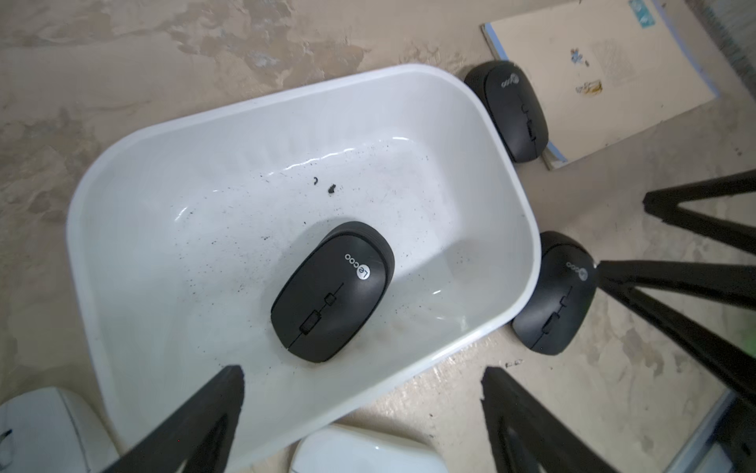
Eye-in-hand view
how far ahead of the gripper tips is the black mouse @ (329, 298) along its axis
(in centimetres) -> 7.4 cm.
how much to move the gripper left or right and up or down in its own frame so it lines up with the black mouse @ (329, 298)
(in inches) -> 1.0 in to the left, 1.1 in down.
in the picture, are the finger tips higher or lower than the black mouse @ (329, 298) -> Lower.
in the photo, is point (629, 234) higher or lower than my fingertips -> Higher.
